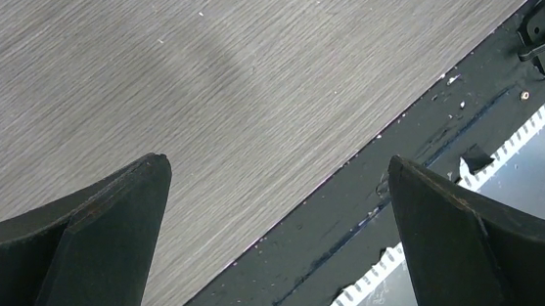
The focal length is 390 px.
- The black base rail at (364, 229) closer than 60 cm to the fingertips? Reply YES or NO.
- YES
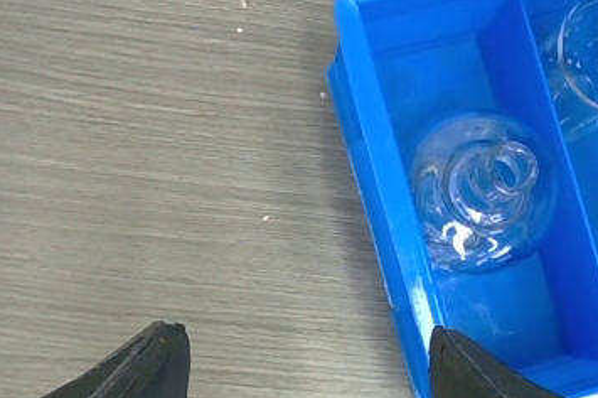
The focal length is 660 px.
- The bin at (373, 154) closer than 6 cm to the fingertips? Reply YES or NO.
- NO
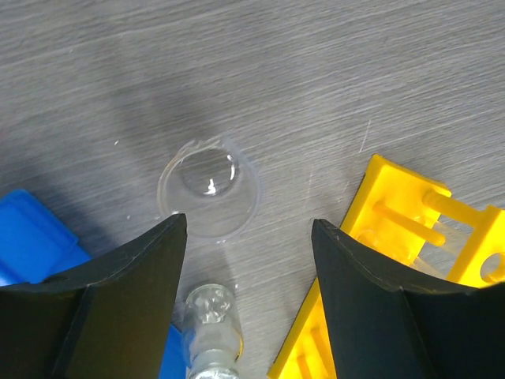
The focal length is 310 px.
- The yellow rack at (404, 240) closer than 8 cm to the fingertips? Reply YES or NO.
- NO
